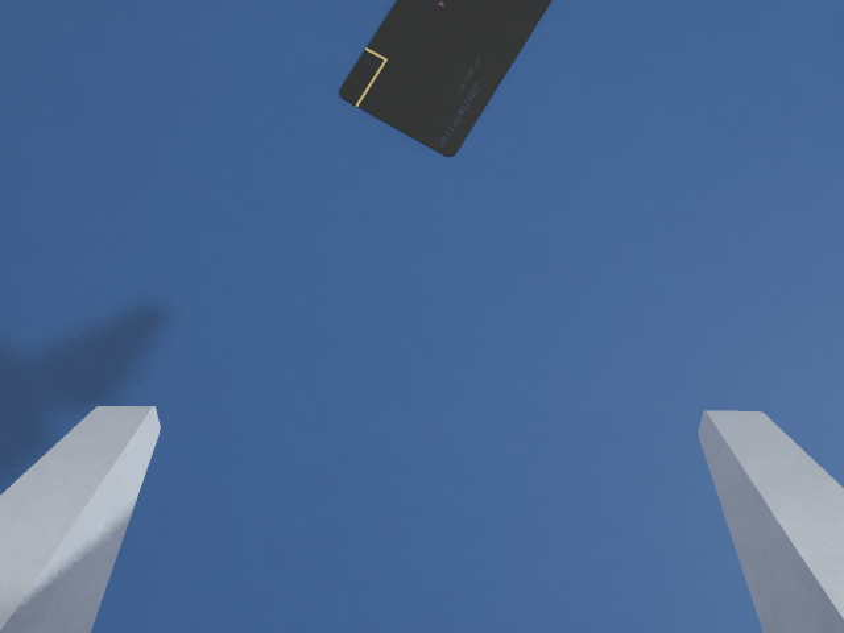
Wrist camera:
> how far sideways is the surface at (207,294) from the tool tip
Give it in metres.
Looks like 0.086 metres to the left.
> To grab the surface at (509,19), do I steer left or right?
From what I can see, right.
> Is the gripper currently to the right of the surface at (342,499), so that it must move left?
yes
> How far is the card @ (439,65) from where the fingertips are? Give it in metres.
Estimated at 0.228 metres.
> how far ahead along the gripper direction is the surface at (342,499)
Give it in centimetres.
About 12.1 centimetres.
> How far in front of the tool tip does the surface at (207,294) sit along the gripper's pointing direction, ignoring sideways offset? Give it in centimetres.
Around 17.6 centimetres forward.
